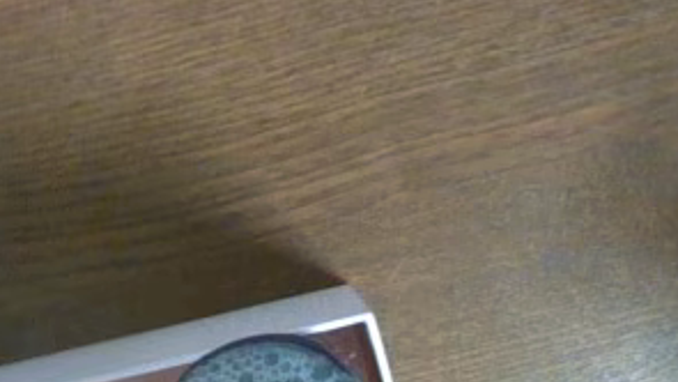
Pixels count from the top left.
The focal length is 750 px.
[INFO] sensor-to-spot at (21, 187) distance: 0.260 m
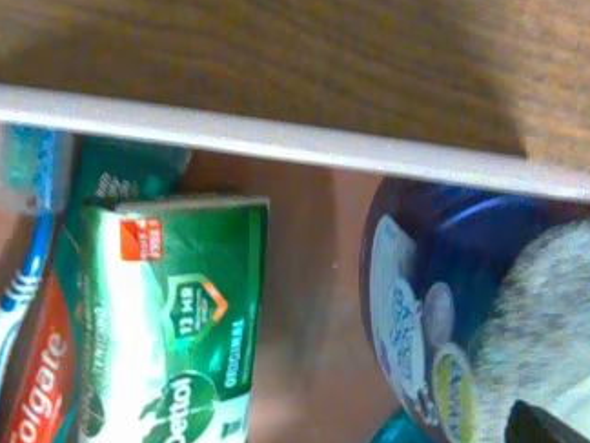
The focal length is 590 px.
[INFO] sensor-to-spot at (501, 103) distance: 0.206 m
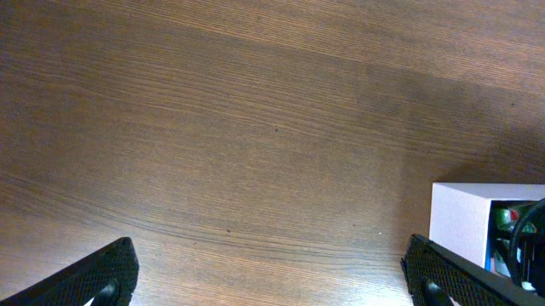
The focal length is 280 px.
[INFO] sensor-to-spot at (496, 255) distance: 0.322 m
